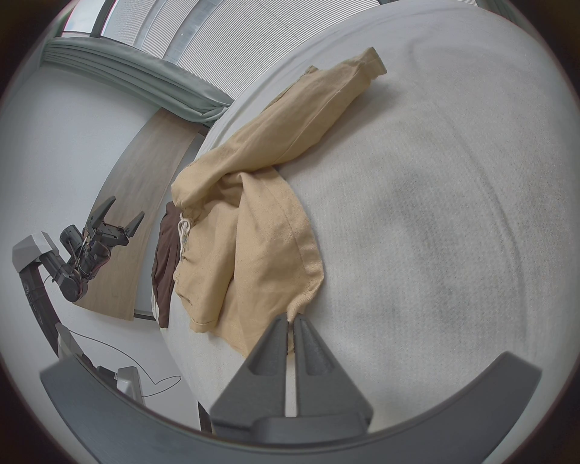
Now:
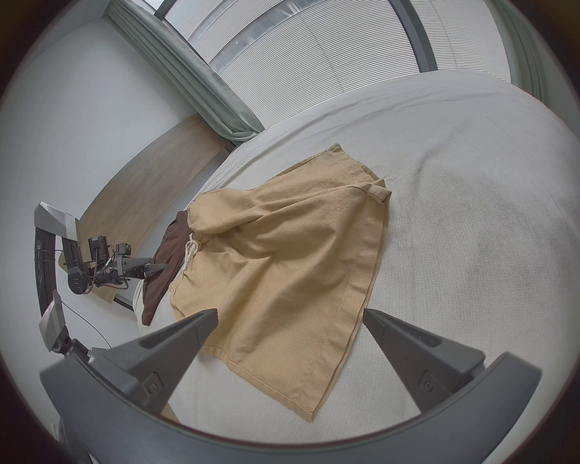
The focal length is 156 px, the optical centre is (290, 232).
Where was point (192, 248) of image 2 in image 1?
[184, 226]
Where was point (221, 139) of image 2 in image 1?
[192, 124]
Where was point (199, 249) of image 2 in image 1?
[192, 226]
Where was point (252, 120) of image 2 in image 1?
[218, 95]
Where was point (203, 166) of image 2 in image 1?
[182, 156]
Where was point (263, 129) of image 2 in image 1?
[232, 100]
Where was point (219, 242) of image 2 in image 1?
[207, 207]
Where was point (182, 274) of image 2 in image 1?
[181, 259]
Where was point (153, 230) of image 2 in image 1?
[152, 234]
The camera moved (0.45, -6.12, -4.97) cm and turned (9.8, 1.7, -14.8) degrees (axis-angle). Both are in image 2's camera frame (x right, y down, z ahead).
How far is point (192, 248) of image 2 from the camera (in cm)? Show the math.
Same point in image 1: (184, 226)
Lens distortion: too large to triangulate
Estimated depth ≈ 35.1 cm
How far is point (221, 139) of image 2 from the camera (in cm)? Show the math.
Same point in image 1: (192, 124)
Lens distortion: too large to triangulate
Estimated depth ≈ 115.6 cm
